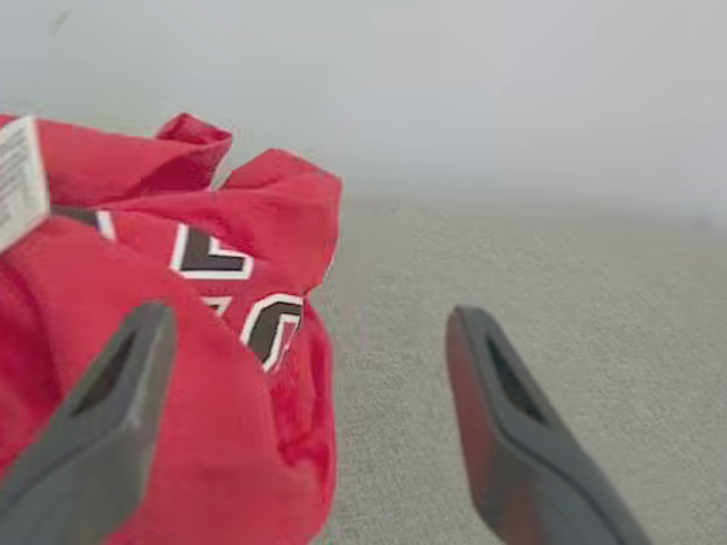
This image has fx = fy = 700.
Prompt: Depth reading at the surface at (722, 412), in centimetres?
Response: ~33.4 centimeters

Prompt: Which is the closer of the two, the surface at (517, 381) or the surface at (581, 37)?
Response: The surface at (517, 381)

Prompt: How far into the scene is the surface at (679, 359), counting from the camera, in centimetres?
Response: ~35.5 centimeters

